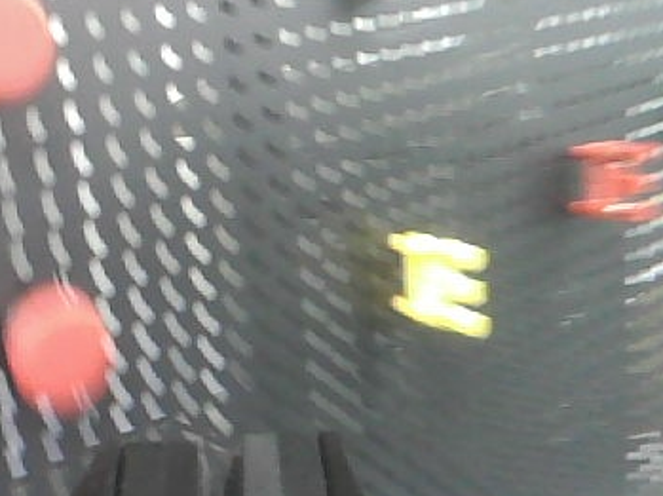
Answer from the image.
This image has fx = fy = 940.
(1) What is the distance between the camera and the surface at x=141, y=23?
Solution: 0.355 m
(2) Which one is closer to the lens, the surface at x=234, y=183 or the surface at x=618, y=369, in this image?
Solution: the surface at x=234, y=183
(3) For this photo, is the surface at x=568, y=189 or the surface at x=0, y=113 closer to the camera?
Solution: the surface at x=0, y=113
(4) Kindly provide the distance between the surface at x=234, y=183 and the surface at x=168, y=267.
Solution: 0.048 m
(5) Which lies at the greater depth: the surface at x=443, y=312 or the surface at x=168, y=267?
Solution: the surface at x=443, y=312
(6) Distance from the surface at x=443, y=312 to the surface at x=568, y=189?
Solution: 0.164 m
